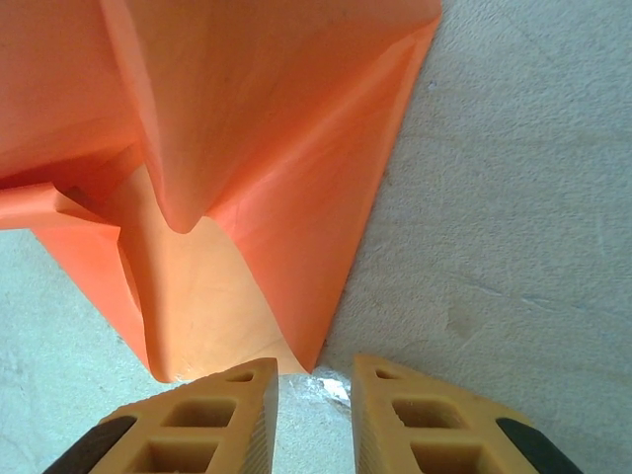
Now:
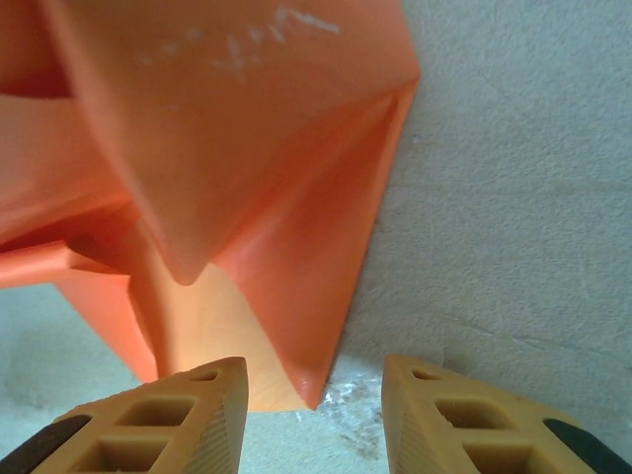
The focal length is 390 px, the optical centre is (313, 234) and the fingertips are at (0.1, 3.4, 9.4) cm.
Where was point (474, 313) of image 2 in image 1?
[483, 271]
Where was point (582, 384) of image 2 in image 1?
[591, 346]
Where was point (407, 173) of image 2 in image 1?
[420, 122]
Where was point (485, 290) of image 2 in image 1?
[495, 247]
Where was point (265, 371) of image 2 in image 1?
[259, 333]
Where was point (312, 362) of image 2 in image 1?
[309, 324]
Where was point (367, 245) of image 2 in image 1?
[374, 199]
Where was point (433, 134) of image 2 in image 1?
[450, 81]
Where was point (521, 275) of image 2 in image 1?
[535, 230]
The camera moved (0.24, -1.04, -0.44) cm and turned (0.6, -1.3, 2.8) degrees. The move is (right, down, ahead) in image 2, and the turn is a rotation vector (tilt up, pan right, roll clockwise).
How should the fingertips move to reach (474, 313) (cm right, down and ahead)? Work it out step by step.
In image 1: (483, 271)
Lens distortion: small
With the camera's turn undone = (483, 271) rotated by (-0.6, 1.3, -2.8) degrees = (496, 267)
Disparity in y = 267 - 313 = -46 px
Pixels from centre = 267 - 234 = 33 px
Depth = (focal length × move down - pixels from centre × move ahead) / disparity = (390 × (-1.04) - 33 × (-0.44)) / (-46) = (-405.6 - (-14.52)) / (-46) = -391.08 / (-46) = 8.5 cm
Right of the camera = (x - centre x) × depth / focal length = (474 - 313) × 8.5 / 390 = 3.5 cm
Down from the camera = (y - centre y) × depth / focal length = (313 - 234) × 8.5 / 390 = 1.7 cm
From the fingertips = (right, down, depth) - fingertips = (3.5, 1.7, 8.5) - (0.1, 3.4, 9.4) = (3.4, -1.7, -0.9) cm
Between the fingers? no
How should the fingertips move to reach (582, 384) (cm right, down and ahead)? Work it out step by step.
In image 1: (591, 346)
Lens distortion: small
With the camera's turn undone = (591, 346) rotated by (-0.6, 1.3, -2.8) degrees = (611, 338)
Disparity in y = 338 - 384 = -46 px
Pixels from centre = 338 - 234 = 104 px
Depth = (focal length × move down - pixels from centre × move ahead) / disparity = (390 × (-1.04) - 104 × (-0.44)) / (-46) = (-405.6 - (-45.76)) / (-46) = -359.84 / (-46) = 7.8 cm
Right of the camera = (x - centre x) × depth / focal length = (582 - 313) × 7.8 / 390 = 5.4 cm
Down from the camera = (y - centre y) × depth / focal length = (384 - 234) × 7.8 / 390 = 3.0 cm
From the fingertips = (right, down, depth) - fingertips = (5.4, 3.0, 7.8) - (0.1, 3.4, 9.4) = (5.3, -0.4, -1.6) cm
Between the fingers? no
